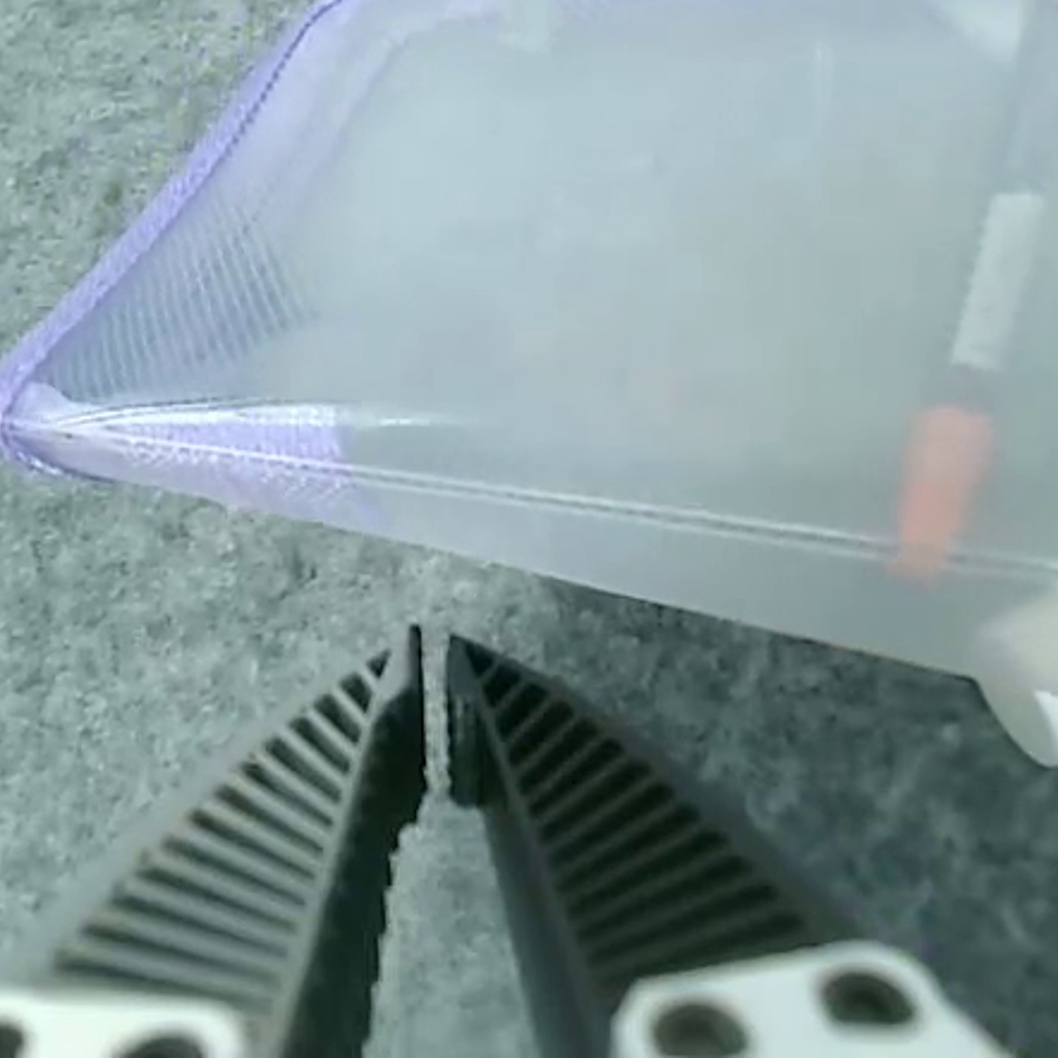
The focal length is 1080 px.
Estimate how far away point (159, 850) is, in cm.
8.7
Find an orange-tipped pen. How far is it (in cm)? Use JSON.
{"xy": [941, 472], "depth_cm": 16.0}
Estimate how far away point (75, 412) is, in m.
0.20
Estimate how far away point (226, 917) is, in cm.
8.0
